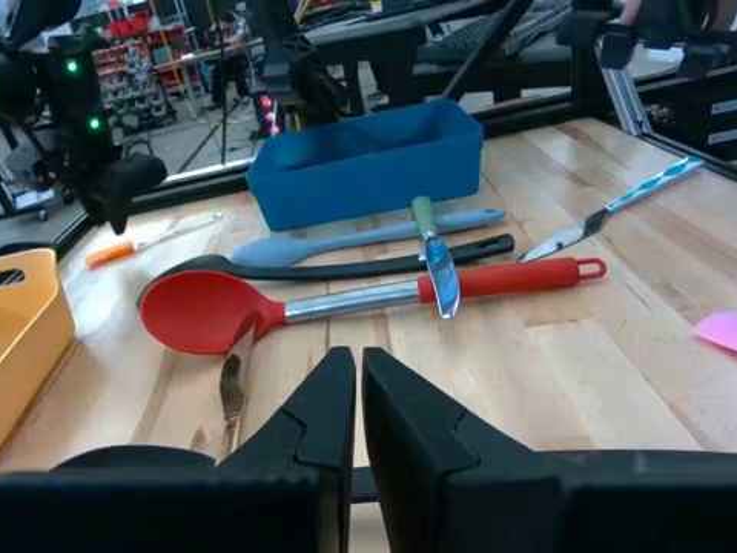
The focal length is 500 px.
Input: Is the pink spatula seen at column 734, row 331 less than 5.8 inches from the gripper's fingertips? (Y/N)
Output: N
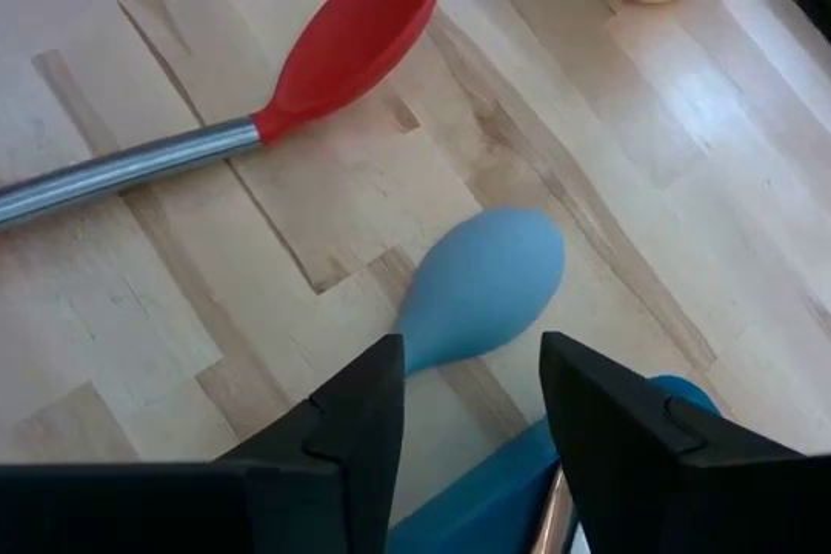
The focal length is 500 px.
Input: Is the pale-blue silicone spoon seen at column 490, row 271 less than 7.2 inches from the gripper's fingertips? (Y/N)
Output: Y
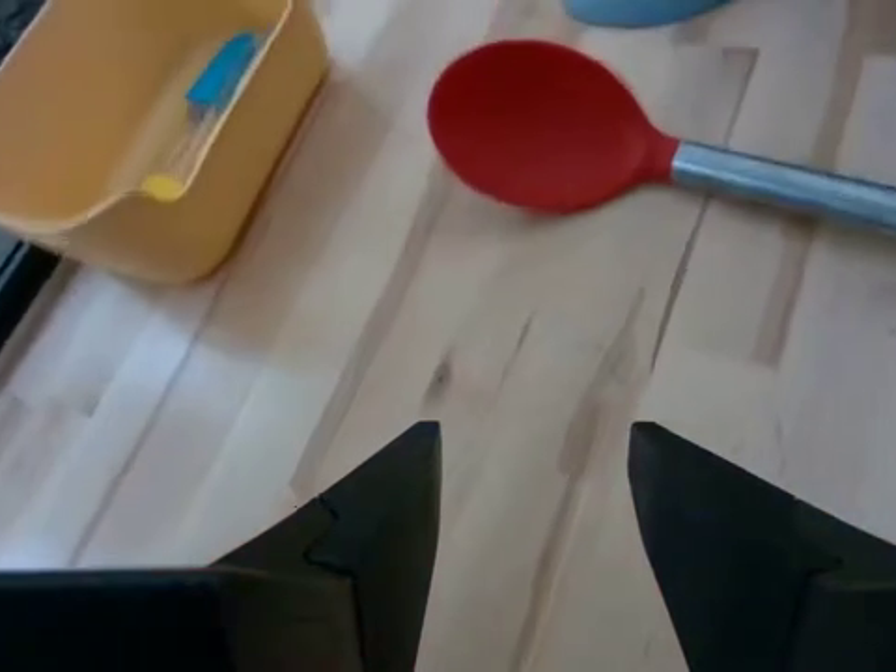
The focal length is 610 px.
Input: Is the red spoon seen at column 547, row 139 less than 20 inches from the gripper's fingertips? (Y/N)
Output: Y
